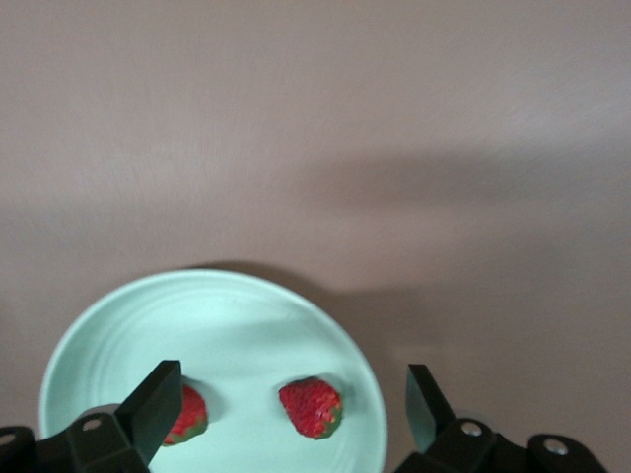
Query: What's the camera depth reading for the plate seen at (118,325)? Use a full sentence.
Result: The range from the camera to the plate seen at (118,325) is 22.5 cm.
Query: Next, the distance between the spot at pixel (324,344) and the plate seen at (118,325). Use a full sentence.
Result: The actual distance between the spot at pixel (324,344) and the plate seen at (118,325) is close to 12.3 cm.
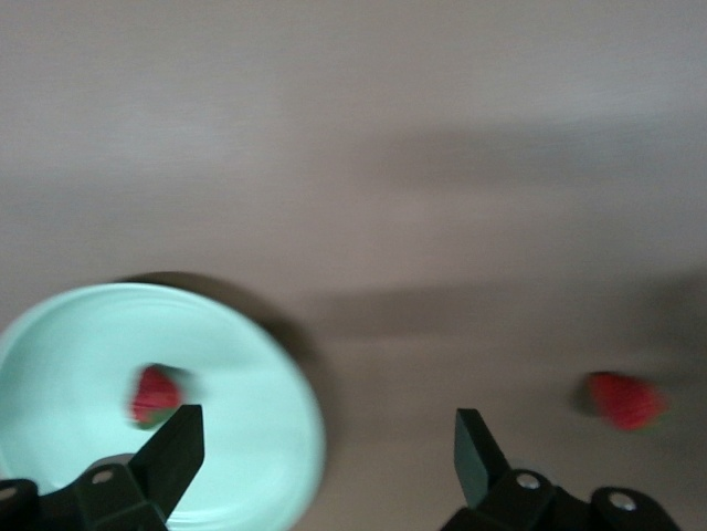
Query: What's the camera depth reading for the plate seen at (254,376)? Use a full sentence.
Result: The range from the camera to the plate seen at (254,376) is 26.5 cm.
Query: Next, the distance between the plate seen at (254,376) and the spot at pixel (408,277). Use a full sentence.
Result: The actual distance between the plate seen at (254,376) and the spot at pixel (408,277) is close to 11.3 cm.
